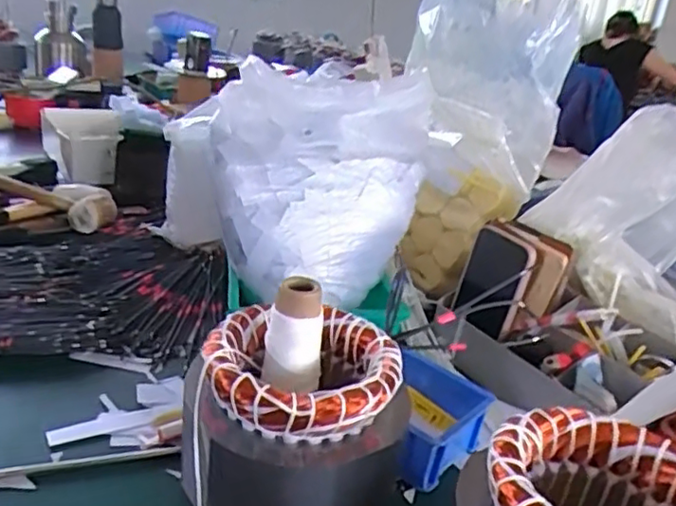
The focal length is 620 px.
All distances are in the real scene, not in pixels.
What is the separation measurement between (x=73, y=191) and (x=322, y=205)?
1.517ft

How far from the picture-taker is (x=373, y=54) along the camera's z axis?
1.257 metres

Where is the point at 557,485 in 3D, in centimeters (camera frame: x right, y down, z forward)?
(13.6, 14.5, 38.5)

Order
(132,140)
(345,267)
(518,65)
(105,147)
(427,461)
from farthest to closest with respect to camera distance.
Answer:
(105,147), (132,140), (518,65), (345,267), (427,461)

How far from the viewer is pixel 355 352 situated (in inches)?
17.93

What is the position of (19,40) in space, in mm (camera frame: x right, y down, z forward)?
(-975, -651, 1900)

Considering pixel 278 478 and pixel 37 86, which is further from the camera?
pixel 37 86

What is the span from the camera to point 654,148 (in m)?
0.666

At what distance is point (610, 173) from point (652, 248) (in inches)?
5.92

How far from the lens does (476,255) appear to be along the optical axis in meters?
0.655

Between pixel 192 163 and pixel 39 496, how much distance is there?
446 millimetres

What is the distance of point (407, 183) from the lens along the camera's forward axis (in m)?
0.713

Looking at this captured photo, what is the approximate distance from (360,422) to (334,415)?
3.0 centimetres

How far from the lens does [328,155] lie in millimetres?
631

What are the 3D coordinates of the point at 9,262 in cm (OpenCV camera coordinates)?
(-37.0, 1.0, 69.5)

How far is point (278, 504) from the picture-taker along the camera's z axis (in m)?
0.376

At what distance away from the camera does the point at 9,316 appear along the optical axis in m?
0.608

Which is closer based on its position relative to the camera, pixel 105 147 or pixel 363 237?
pixel 363 237

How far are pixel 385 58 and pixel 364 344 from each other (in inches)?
38.27

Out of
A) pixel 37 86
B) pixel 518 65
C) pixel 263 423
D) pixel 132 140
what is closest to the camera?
pixel 263 423

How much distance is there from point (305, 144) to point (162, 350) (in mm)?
256

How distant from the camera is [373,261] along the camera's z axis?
0.670 meters

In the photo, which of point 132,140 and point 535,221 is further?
point 132,140
